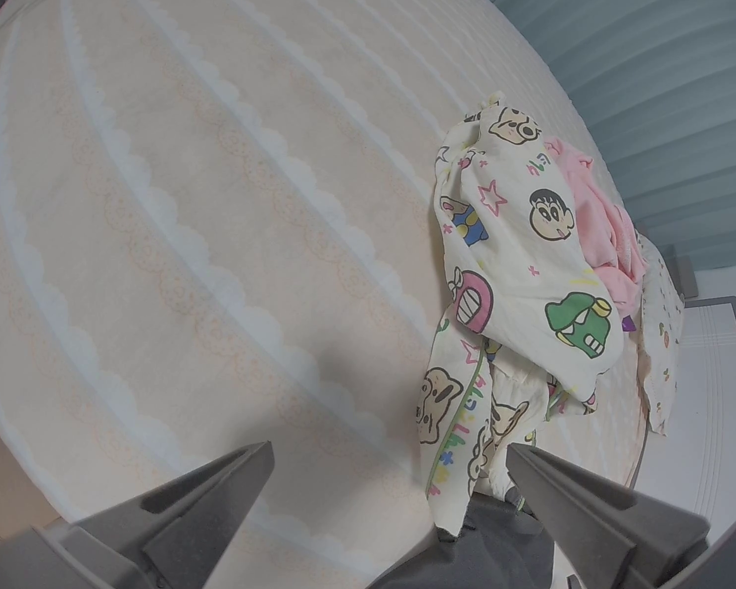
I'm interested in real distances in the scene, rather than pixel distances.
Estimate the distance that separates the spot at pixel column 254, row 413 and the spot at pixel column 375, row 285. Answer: 10.2 cm.
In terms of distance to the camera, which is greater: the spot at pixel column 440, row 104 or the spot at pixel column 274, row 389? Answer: The spot at pixel column 440, row 104.
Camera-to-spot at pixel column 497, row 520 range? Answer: 13.2 cm.
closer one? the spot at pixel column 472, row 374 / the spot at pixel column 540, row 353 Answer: The spot at pixel column 540, row 353.
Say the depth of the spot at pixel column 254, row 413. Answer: 11.7 cm.
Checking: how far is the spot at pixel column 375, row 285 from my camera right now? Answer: 16.3 cm.
